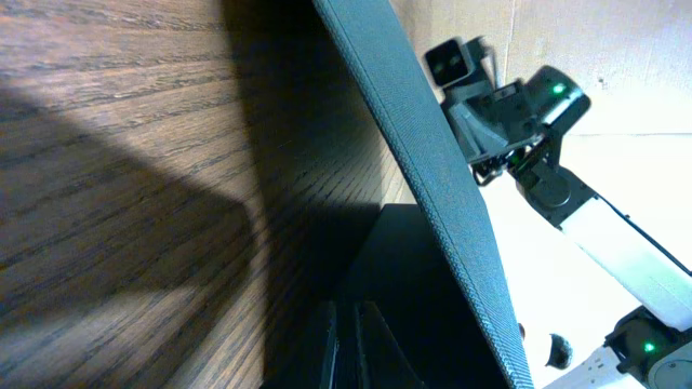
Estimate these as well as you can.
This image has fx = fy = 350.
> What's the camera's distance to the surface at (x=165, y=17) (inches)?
The camera is 2.7 inches from the surface at (x=165, y=17).
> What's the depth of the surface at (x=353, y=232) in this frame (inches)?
Depth: 8.3 inches.
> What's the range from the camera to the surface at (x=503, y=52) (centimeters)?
Roughly 79.0 centimeters from the viewpoint.
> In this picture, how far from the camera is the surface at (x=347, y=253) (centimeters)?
I'd estimate 20.2 centimeters.
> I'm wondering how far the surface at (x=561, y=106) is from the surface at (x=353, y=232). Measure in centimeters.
Roughly 30.3 centimeters.
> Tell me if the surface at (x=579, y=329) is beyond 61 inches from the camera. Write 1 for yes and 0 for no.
0
